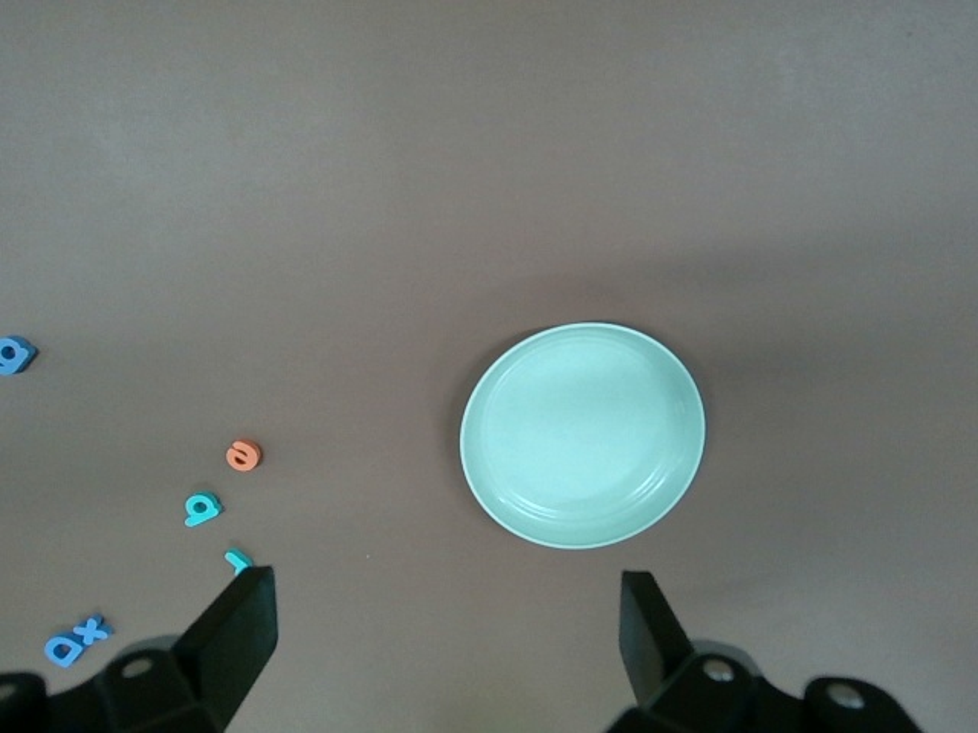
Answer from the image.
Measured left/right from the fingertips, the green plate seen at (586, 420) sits 92 millimetres to the right.
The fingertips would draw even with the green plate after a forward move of 328 millimetres.
